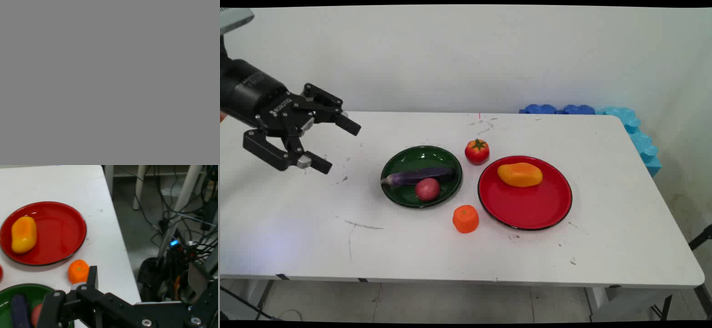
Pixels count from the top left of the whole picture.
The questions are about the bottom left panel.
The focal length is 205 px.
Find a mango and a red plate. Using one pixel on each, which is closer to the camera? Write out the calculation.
Mango: pixel (24, 235), depth: about 55.8 cm
Red plate: pixel (61, 233), depth: about 63.4 cm
Depths: 55.8 < 63.4
Closer: mango
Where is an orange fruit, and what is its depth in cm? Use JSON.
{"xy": [78, 271], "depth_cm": 50.5}
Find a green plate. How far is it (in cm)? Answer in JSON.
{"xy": [24, 290], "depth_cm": 49.3}
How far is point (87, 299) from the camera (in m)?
0.12
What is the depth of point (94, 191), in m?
0.77
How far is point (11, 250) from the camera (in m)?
0.56
